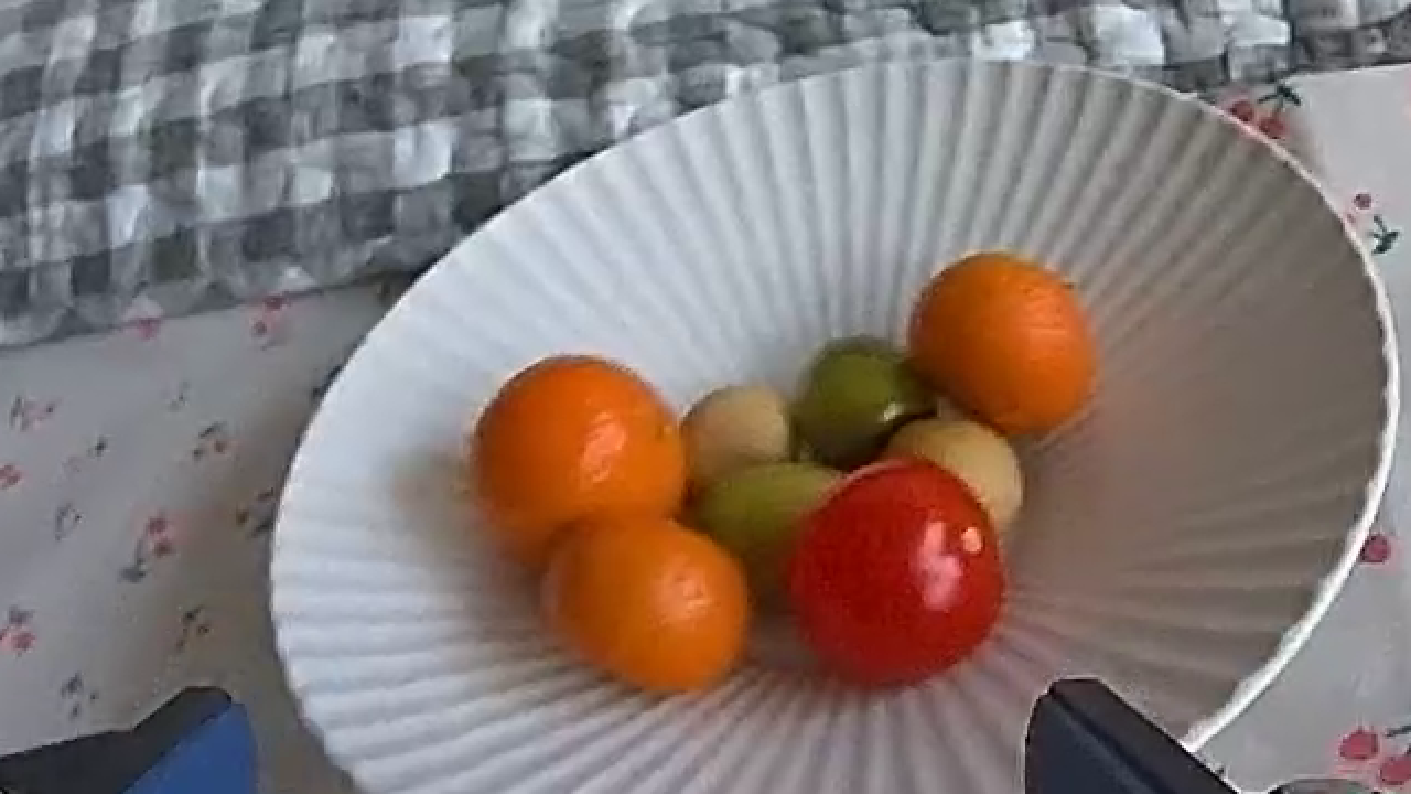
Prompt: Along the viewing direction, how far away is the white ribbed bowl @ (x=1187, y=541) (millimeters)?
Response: Its depth is about 270 mm.

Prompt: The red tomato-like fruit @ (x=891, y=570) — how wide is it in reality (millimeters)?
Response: My estimate is 37 mm.

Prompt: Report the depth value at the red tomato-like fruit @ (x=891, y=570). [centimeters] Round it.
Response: About 27 cm from the camera.

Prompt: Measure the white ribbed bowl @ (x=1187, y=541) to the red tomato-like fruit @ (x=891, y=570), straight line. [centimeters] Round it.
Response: Somewhere around 5 cm.

